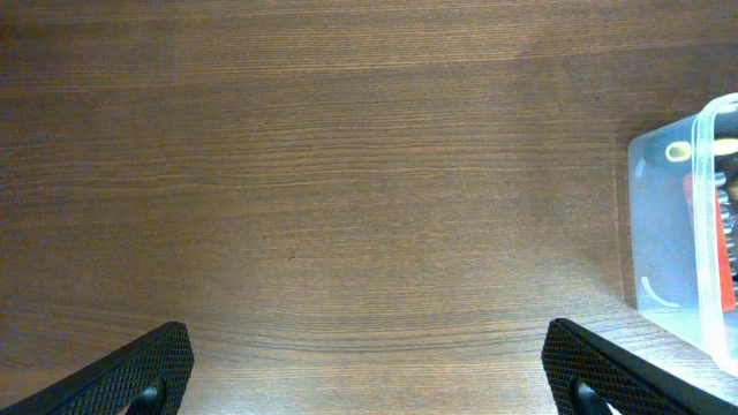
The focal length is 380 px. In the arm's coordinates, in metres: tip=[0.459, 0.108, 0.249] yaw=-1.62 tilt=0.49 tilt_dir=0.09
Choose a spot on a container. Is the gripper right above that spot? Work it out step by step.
Container: at (677, 225)
Spot straight below the gripper: (389, 251)
Gap right in the image ≈ 0.228 m
Gap up in the image ≈ 0.027 m
Image right, in the arm's axes = (cos(yaw), sin(yaw)) = (cos(-1.62), sin(-1.62)) = (-0.049, -0.999)
Image up, in the arm's axes = (-sin(yaw), cos(yaw)) = (0.999, -0.049)
Move = gap right · image right + gap up · image up = 0.228 · (-0.049, -0.999) + 0.027 · (0.999, -0.049) = (0.016, -0.229) m
New position = tip + move = (0.459, 0.108) + (0.016, -0.229) = (0.475, -0.121) m
Length of the move = √(0.016² + (-0.229)²) = 0.230 m
Lined up (within 0.02 m)? 0.230 ≥ 0.02, so no
